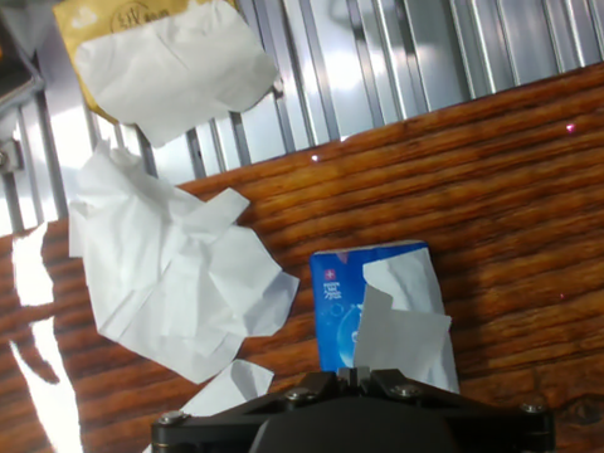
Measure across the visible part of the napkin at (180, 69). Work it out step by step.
Actual size ≈ 12.8 cm
Endpoints: (100, 104), (256, 37)
Apparent size = √((256 - 100)² + (104 - 37)²) = 170 px
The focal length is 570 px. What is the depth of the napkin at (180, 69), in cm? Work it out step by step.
Depth = focal length × actual size / apparent size = 570 × 12.8 / 170 = 42.9 cm
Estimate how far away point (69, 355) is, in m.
0.477
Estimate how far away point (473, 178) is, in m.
0.485
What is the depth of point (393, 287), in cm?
41.2
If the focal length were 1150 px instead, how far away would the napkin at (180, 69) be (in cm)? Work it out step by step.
Depth = focal length × actual size / apparent size = 1150 × 12.8 / 170 = 86.6 cm
